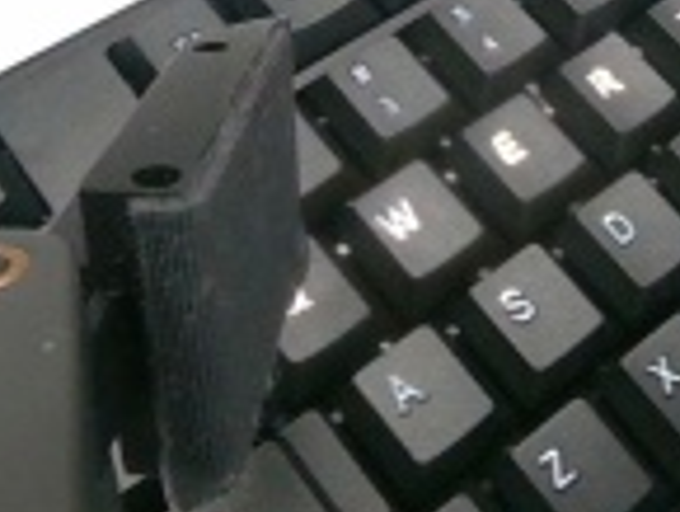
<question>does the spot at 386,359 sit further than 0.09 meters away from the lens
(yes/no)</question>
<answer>Yes</answer>
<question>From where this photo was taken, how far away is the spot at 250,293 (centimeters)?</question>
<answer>9.7 centimeters</answer>
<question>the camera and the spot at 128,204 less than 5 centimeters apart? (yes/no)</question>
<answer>No</answer>
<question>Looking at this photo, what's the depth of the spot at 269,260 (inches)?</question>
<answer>4.0 inches</answer>
